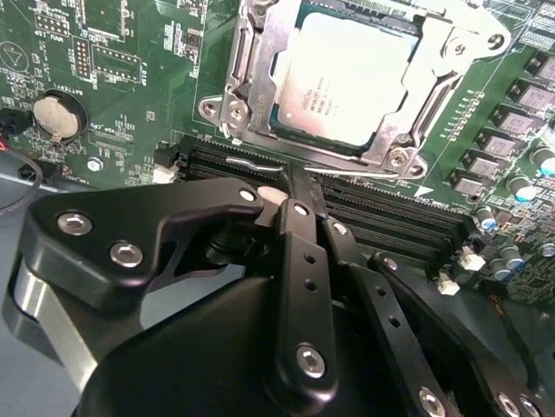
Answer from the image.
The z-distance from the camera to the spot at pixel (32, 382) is 12.0 centimetres.
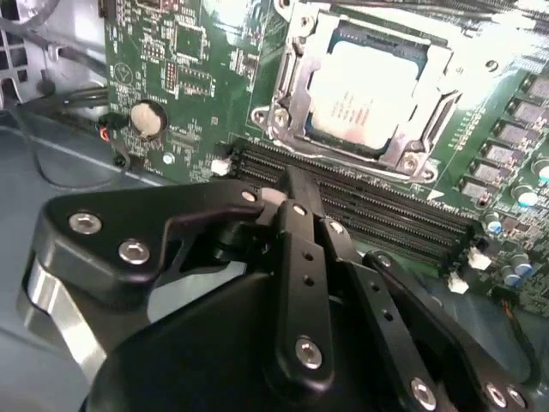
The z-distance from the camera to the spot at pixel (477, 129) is 16.0 centimetres.
